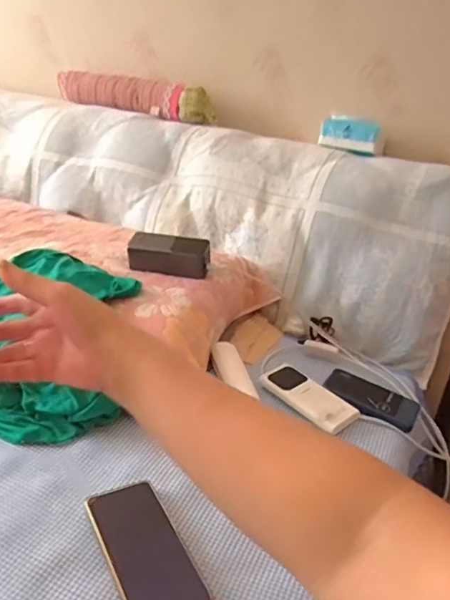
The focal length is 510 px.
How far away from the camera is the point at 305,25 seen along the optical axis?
44.74 inches

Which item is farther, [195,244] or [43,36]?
[43,36]

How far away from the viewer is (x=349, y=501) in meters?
0.288

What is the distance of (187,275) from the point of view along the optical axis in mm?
831

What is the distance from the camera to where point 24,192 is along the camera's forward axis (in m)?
1.151

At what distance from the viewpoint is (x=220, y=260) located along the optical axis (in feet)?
2.927

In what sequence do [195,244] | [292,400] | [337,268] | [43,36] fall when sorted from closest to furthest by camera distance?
1. [292,400]
2. [195,244]
3. [337,268]
4. [43,36]

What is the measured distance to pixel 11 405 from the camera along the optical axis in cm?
66.3

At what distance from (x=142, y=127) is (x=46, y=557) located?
0.874 metres

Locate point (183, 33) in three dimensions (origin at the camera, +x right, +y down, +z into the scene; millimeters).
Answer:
(-97, -624, 1235)

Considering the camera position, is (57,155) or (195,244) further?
(57,155)

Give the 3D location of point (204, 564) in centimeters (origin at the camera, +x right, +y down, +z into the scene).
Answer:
(-2.1, 26.9, 50.1)

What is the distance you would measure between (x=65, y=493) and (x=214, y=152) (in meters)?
0.714

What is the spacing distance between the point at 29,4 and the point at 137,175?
59.6 cm

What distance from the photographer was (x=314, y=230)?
0.941 meters

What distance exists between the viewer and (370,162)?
0.993 metres

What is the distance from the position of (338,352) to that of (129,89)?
2.544 ft

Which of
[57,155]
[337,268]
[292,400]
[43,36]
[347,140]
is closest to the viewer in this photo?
[292,400]

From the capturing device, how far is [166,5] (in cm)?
121.7

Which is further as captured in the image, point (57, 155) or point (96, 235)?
point (57, 155)

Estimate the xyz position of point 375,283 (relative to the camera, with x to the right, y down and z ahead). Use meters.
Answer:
(0.267, -0.028, 0.893)

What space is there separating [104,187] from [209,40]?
0.452 m

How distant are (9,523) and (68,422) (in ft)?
0.492
